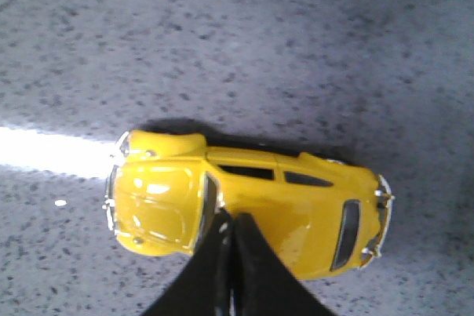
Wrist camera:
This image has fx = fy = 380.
> In the wrist camera image, what side-to-side and up-down translation aligns the tool tip with the yellow beetle near (320, 211) in mm?
27 right, 4 up
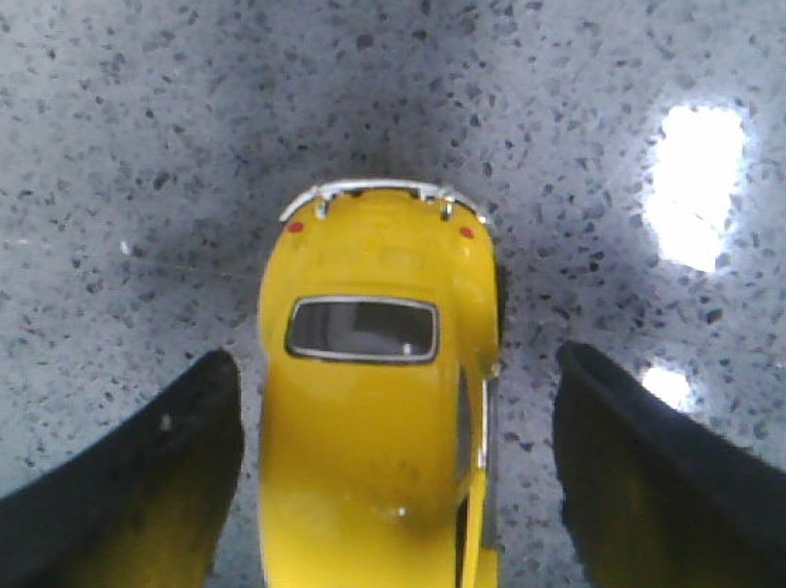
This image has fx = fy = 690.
> In the wrist camera image, what side-to-side and up-down translation aligns the tool tip with the yellow beetle near (380, 291) in mm?
1 left, 24 up
